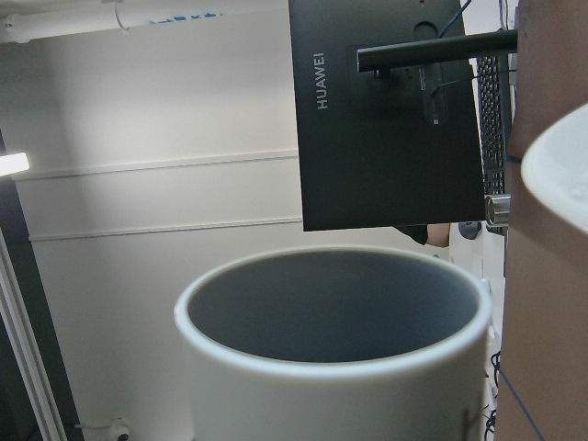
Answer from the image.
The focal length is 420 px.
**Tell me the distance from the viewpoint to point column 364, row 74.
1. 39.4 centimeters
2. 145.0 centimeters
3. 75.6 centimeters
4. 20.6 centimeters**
3

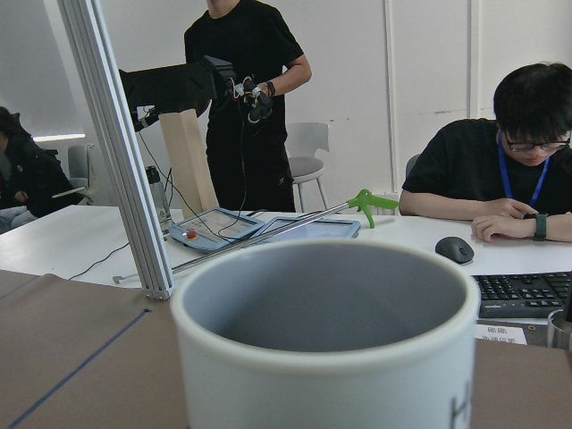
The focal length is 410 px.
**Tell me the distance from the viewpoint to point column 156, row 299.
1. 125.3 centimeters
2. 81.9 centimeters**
2

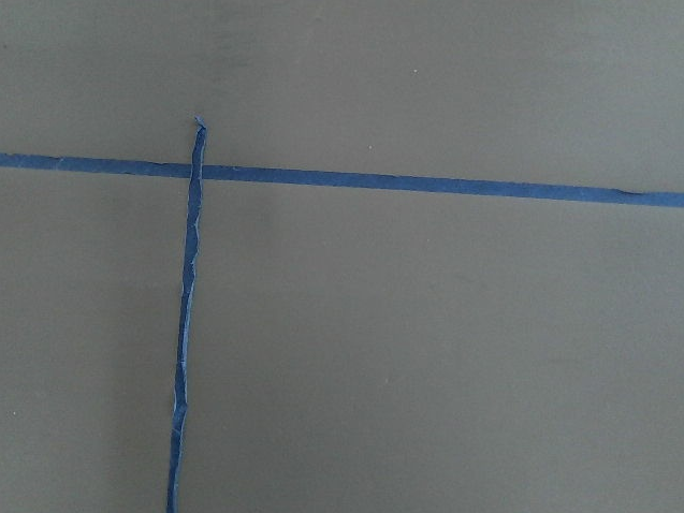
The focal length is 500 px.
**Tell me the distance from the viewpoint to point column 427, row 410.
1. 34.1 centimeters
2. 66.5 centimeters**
1

